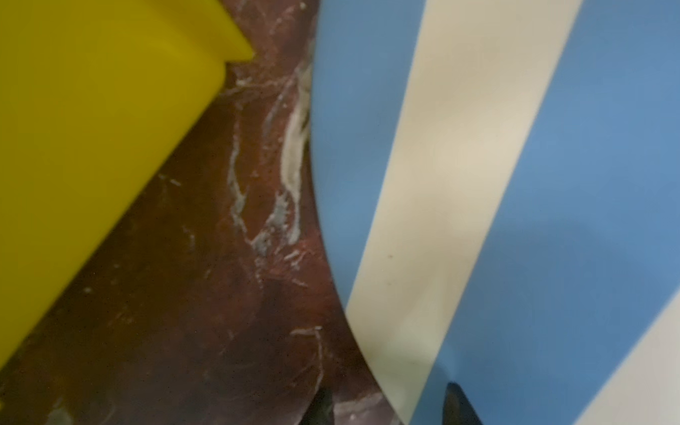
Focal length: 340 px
Estimate the real-world distance between point 130,310 and point 408,240. 8.1 centimeters.
Say the depth of point 130,310. 10.5 centimeters.
How far off is point 468,234 from whoever took this picture? 8.8 centimeters.
